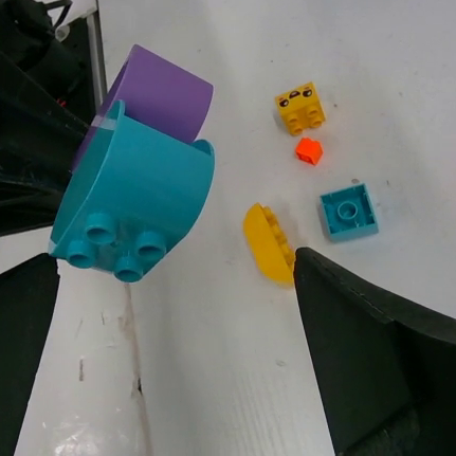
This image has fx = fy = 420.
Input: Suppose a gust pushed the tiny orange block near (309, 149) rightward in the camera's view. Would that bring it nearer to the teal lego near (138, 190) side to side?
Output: no
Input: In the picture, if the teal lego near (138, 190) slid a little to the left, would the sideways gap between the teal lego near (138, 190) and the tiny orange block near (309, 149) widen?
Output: yes
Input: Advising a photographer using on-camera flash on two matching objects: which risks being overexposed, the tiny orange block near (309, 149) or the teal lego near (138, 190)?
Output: the teal lego
